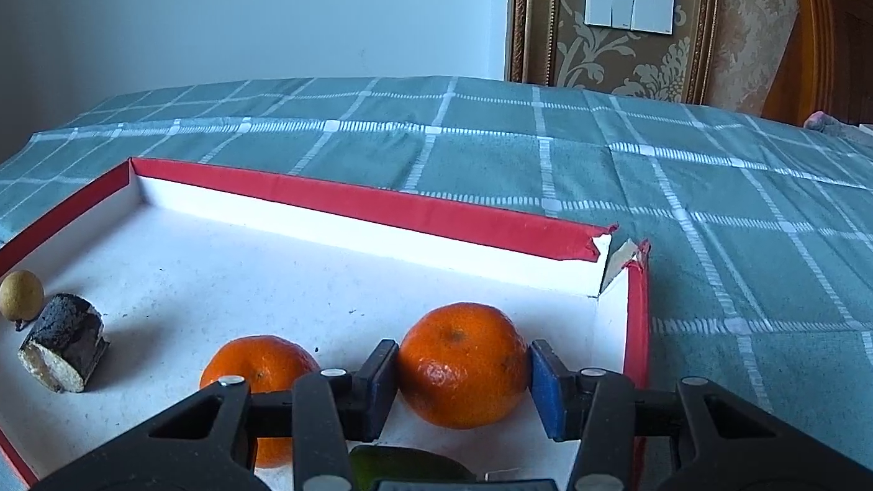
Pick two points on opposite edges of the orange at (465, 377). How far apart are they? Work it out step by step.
Real size ≈ 4.2 cm
Edge pixels: (446, 306), (478, 426)
Size in the image = √((478 - 446)² + (426 - 306)²) = 124 px
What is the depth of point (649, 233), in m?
0.266
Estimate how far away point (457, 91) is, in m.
0.481
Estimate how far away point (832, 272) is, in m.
0.235
